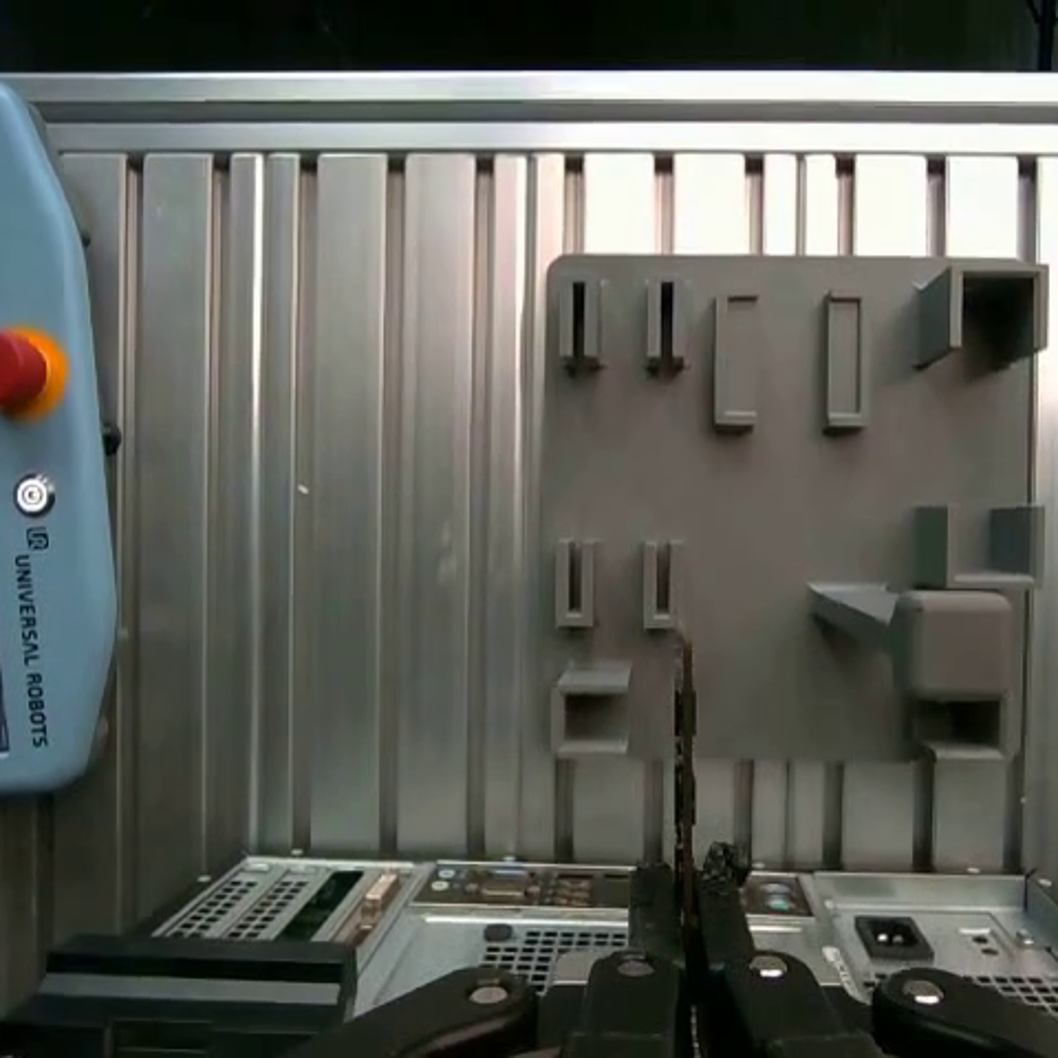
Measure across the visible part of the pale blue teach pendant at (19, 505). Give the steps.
Real span ≈ 28.1 cm
Edge pixels: (19, 98), (19, 792)
Apparent span = 792 - 98 = 694 px
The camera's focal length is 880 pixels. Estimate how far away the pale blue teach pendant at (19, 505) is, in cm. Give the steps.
Depth = focal length · real span / apparent span = 880 · 28.1 / 694 = 35.6 cm
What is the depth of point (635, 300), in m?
0.37
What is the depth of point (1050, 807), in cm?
38.1
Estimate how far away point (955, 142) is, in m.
0.38
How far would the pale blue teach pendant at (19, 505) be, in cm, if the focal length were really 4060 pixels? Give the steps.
Depth = focal length · real span / apparent span = 4060 · 28.1 / 694 = 164.4 cm
